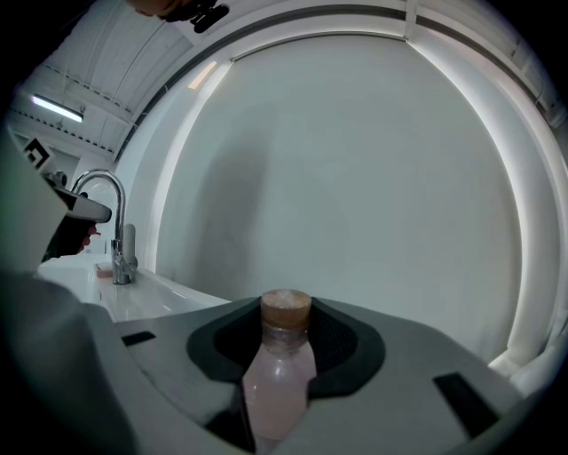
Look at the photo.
How much farther from the viewer is the spot at x=232, y=223 than the spot at x=390, y=281, in meters? 0.126
depth of the spot at x=236, y=196
Answer in meters. 0.355
quick q: the spot at x=334, y=123 farther from cam than the spot at x=182, y=277? Write 1 for yes and 0 for no. 0
How far into the scene is the spot at x=268, y=251, counting from the camera, in meters? 0.301
